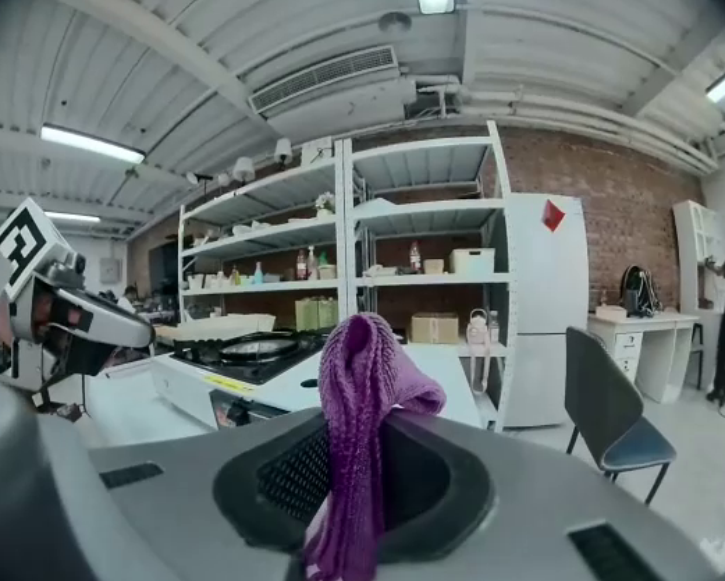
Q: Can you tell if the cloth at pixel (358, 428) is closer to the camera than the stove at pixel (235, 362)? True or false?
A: true
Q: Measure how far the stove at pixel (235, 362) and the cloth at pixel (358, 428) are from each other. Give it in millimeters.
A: around 246mm
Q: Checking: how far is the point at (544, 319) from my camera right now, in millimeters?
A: around 1031mm
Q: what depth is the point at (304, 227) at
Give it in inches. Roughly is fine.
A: around 57in
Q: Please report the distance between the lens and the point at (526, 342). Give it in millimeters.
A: around 1063mm
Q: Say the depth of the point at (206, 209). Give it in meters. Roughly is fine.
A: around 1.77m
